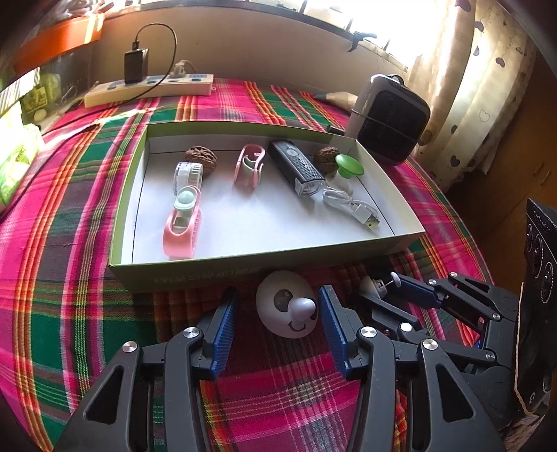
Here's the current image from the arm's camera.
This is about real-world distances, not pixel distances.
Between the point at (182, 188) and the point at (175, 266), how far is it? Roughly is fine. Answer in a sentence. The segment joining the point at (175, 266) and the point at (182, 188) has a length of 6 centimeters.
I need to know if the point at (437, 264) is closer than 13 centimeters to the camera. No.
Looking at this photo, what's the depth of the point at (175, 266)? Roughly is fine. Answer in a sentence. The estimated depth of the point at (175, 266) from the camera is 9 centimeters.
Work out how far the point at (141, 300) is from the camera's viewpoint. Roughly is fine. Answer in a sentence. The point at (141, 300) is at a depth of 11 centimeters.
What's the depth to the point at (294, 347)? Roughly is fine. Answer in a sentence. In this image, the depth of the point at (294, 347) is roughly 12 centimeters.
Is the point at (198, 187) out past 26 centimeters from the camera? No.
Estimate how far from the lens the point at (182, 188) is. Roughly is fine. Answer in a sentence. The distance from the camera to the point at (182, 188) is 13 centimeters.
